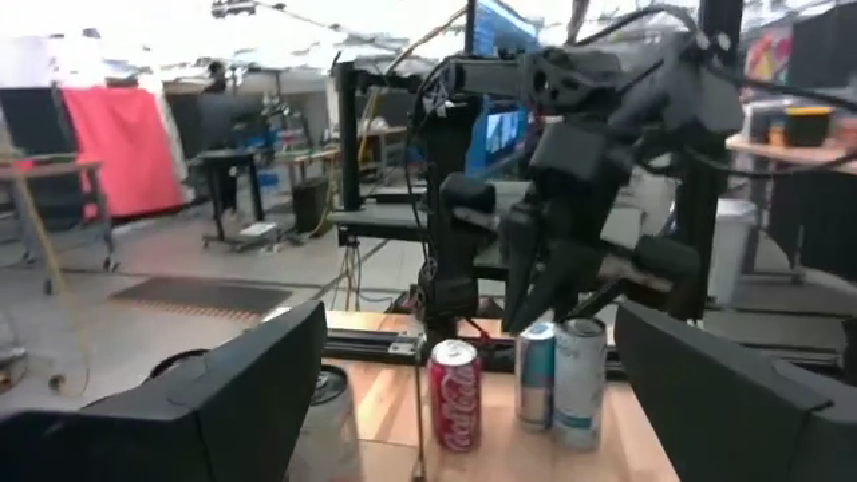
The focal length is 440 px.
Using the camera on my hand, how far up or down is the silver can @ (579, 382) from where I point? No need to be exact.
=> down: 26 cm
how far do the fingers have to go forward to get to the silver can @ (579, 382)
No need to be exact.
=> 31 cm
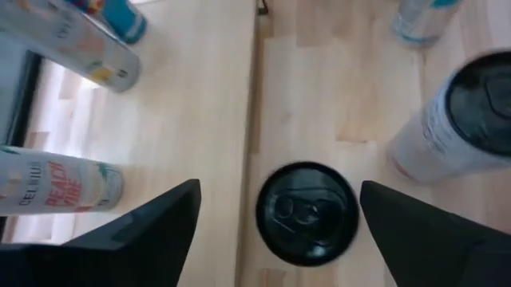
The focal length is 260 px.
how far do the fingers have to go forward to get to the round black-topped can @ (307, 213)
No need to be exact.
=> 2 cm
